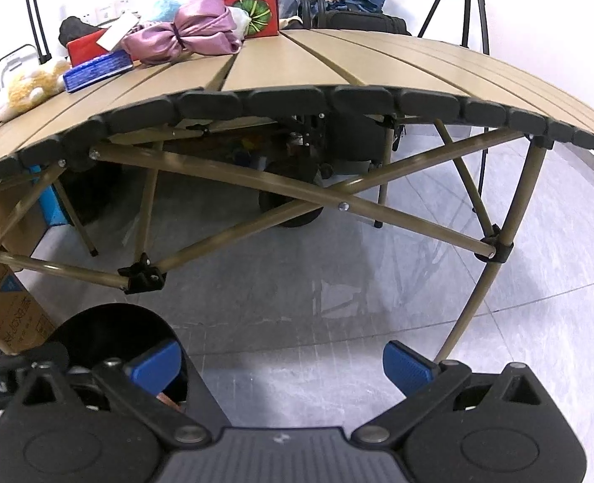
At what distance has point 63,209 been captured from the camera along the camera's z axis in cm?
86.5

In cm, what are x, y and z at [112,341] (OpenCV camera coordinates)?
(-23.7, 12.5, 33.5)

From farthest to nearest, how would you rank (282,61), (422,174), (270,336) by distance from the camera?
(422,174)
(270,336)
(282,61)

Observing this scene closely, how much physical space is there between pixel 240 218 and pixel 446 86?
78.0 centimetres

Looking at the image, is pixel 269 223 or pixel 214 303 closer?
pixel 269 223

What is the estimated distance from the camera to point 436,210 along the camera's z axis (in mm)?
882

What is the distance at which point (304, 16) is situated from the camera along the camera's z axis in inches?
20.39

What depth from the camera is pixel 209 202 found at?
36.92 inches

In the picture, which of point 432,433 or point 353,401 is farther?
point 353,401

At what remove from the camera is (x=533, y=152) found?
232 millimetres

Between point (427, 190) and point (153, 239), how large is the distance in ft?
2.857

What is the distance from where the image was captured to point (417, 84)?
0.121m

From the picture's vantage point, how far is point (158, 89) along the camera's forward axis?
0.438 ft

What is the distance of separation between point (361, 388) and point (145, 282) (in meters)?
0.403

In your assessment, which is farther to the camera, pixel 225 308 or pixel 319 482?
pixel 225 308

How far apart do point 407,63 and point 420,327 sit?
1.740 ft

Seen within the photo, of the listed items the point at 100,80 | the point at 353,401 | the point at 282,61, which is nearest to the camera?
the point at 282,61

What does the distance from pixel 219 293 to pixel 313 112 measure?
603 millimetres

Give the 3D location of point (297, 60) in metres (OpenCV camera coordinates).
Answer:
(0.001, -0.112, 0.169)

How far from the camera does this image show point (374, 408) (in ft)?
1.526

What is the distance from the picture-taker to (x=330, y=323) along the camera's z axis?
603mm

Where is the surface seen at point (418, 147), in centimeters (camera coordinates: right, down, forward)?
(50.3, -39.5, 118.1)

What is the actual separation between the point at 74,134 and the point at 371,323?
1.945ft
